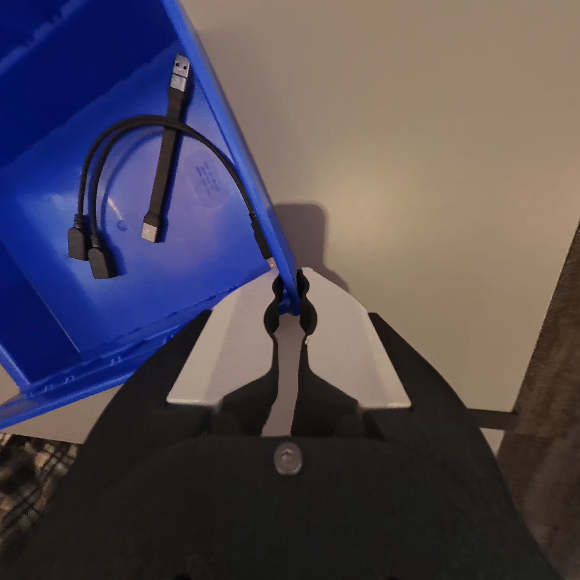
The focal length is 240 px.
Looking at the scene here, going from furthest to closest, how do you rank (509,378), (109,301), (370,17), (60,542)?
(109,301), (509,378), (370,17), (60,542)

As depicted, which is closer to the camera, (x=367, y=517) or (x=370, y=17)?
(x=367, y=517)

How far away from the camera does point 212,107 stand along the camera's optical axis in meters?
0.102

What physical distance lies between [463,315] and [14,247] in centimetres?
42.4

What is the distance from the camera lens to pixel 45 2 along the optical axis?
0.121 m

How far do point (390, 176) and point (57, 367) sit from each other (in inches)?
14.14

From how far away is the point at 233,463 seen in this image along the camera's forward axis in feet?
0.157

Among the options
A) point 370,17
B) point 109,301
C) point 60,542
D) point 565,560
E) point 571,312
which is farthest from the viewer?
point 565,560

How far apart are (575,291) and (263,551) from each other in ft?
4.294

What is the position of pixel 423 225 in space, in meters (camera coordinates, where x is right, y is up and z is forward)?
(0.106, 0.051, 0.194)

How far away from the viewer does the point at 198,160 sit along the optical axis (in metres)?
0.199

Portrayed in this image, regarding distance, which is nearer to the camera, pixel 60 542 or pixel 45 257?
pixel 60 542

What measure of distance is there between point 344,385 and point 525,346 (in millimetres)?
236

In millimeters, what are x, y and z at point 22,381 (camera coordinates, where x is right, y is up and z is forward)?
(-247, -84, 225)

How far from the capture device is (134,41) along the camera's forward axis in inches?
6.14

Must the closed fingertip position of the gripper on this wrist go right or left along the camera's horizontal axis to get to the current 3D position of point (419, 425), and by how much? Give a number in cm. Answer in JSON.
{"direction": "right", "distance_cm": 3.1}

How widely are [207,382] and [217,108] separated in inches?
4.17

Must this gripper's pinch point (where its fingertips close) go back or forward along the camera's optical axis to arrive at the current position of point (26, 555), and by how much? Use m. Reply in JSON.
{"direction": "back", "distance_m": 0.104}

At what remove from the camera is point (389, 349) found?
7.9 centimetres

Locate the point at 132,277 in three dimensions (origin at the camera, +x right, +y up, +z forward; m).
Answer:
(-0.153, 0.012, 0.237)

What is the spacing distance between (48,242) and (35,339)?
0.319ft

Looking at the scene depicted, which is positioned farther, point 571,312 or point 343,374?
point 571,312

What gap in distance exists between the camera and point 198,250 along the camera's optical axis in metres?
0.222

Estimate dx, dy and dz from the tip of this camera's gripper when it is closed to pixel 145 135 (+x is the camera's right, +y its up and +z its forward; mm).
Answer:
(-117, 116, 53)

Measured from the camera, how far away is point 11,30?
0.416 feet

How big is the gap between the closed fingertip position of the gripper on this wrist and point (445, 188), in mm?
142

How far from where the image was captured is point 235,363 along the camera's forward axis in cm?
7.3
